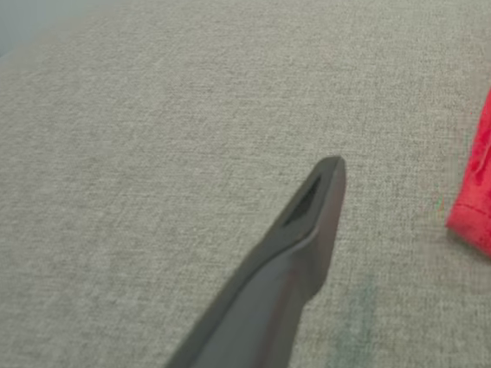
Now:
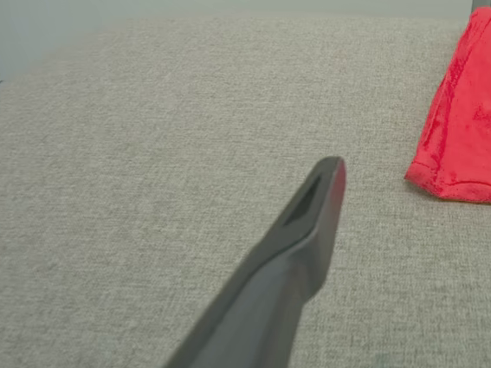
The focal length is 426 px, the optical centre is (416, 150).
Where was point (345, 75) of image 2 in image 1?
[383, 60]
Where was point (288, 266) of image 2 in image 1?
on the gripper
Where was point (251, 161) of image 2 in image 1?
[252, 188]
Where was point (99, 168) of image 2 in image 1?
[52, 195]
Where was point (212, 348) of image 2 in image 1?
on the gripper
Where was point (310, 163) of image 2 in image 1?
hidden
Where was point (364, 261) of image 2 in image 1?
out of view
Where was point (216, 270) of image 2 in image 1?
out of view
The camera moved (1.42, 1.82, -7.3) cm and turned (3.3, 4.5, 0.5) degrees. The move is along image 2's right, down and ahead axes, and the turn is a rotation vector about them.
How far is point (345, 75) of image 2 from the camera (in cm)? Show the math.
Same point in image 1: (383, 60)
Lens distortion: small
Corrected for the turn = (383, 60) rotated by (-3.3, -4.5, -0.5) degrees = (349, 85)
Shift in y = 85 - 75 = 10 px
Pixels from centre = 85 - 150 = -65 px
Depth = (focal length · move down - pixels from centre · move ahead) / shift = (426 · 1.82 - (-65) · (-7.3)) / 10 = (775.32 - 474.5) / 10 = 300.82 / 10 = 30.1 cm
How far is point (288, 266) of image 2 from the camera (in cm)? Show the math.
Same point in image 1: it moves with the camera, so can't triangulate
Estimated depth ≈ 7.4 cm
